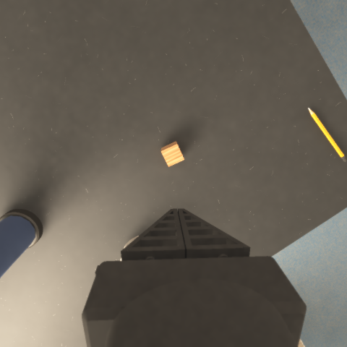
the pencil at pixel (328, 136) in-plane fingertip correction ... 31.9cm to the right / 0.6cm up
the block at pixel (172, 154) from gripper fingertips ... 27.1cm
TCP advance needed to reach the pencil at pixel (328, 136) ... 29.5cm
